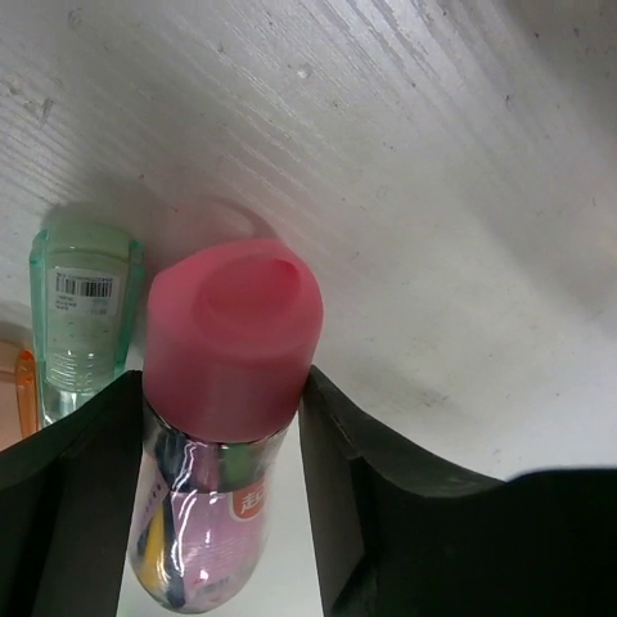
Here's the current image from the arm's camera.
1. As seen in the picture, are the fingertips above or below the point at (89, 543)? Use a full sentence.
In the picture, the fingertips are above the point at (89, 543).
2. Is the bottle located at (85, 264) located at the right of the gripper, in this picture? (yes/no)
No
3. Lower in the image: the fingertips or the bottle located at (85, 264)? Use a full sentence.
The fingertips are lower in the image.
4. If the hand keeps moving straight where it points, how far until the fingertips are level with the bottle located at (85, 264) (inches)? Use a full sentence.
Depth-wise, along the approach, the bottle located at (85, 264) lies in front of the fingers by 0.2 in.
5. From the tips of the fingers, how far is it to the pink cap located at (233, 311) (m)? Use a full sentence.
The pink cap located at (233, 311) sits 0.038 m from the gripper's fingertips.
